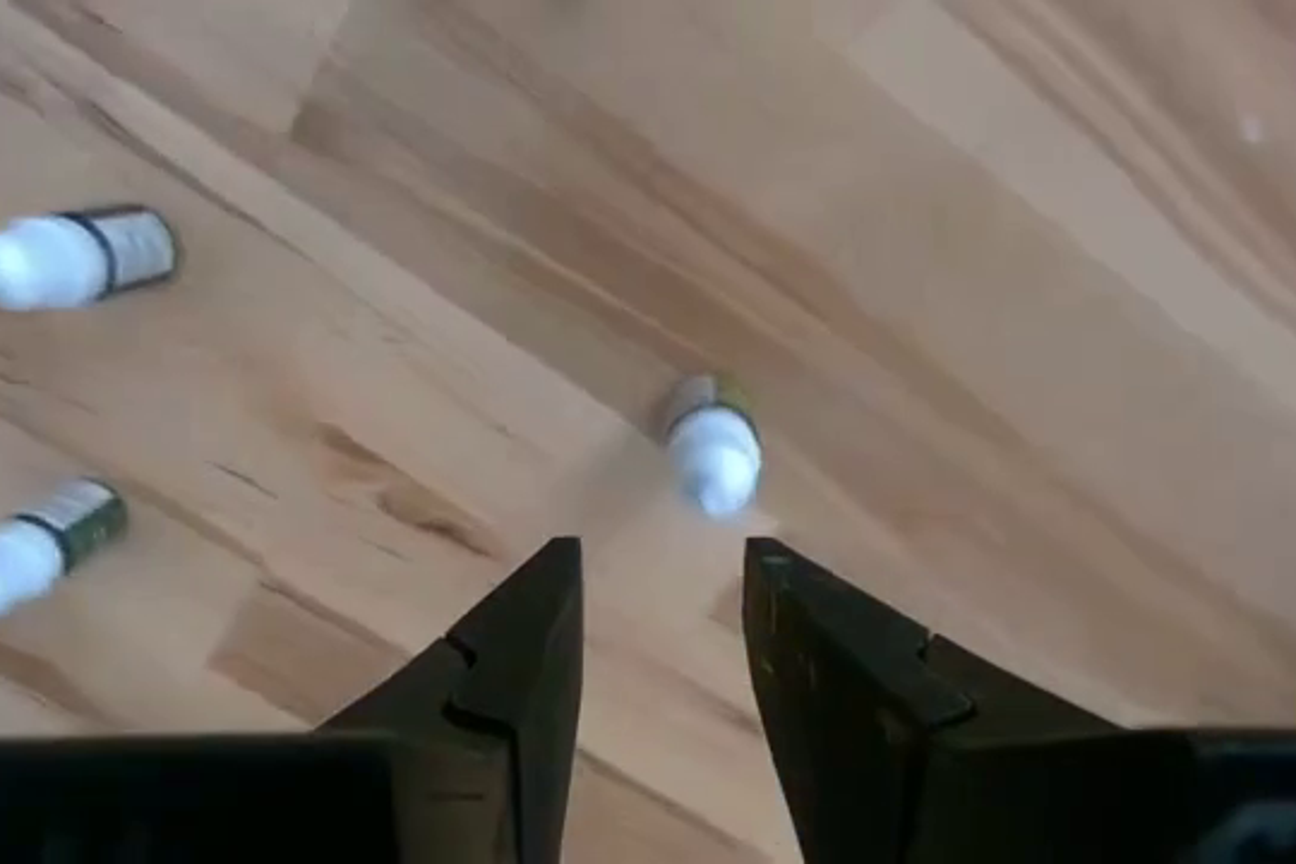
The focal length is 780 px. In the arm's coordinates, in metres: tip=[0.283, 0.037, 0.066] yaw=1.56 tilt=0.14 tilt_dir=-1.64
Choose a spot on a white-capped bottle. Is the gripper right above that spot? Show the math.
White-capped bottle: pixel (714, 440)
Spot straight below the gripper: (680, 456)
Error right in the picture ~ 0.006 m
Error up in the picture ~ 0.003 m
Picture right, in the arm's axes = (cos(yaw), sin(yaw)) = (cos(1.56), sin(1.56)) = (0.011, 1.000)
Picture up, in the arm's axes = (-sin(yaw), cos(yaw)) = (-1.000, 0.011)
Move = error right * picture right + error up * picture up = 0.006 * (0.011, 1.000) + 0.003 * (-1.000, 0.011) = (-0.003, 0.006) m
Target = tip + move = (0.283, 0.037) + (-0.003, 0.006) = (0.280, 0.043) m
Distance to move = sqrt((-0.003)**2 + 0.006**2) = 0.007 m
Lined up (within 0.02 m)? 0.007 < 0.02, so yes
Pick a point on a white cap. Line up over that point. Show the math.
White cap: pixel (10, 567)
Spot straight below the gripper: (680, 456)
Error right in the picture ~ -0.150 m
Error up in the picture ~ -0.034 m
Picture right, in the arm's axes = (cos(yaw), sin(yaw)) = (cos(1.56), sin(1.56)) = (0.011, 1.000)
Picture up, in the arm's axes = (-sin(yaw), cos(yaw)) = (-1.000, 0.011)
Move = error right * picture right + error up * picture up = -0.150 * (0.011, 1.000) + (-0.034) * (-1.000, 0.011) = (0.032, -0.150) m
Target = tip + move = (0.283, 0.037) + (0.032, -0.150) = (0.315, -0.113) m
Distance to move = sqrt(0.032**2 + (-0.150)**2) = 0.153 m
Already lined up (within 0.02 m)? 0.153 >= 0.02, so no
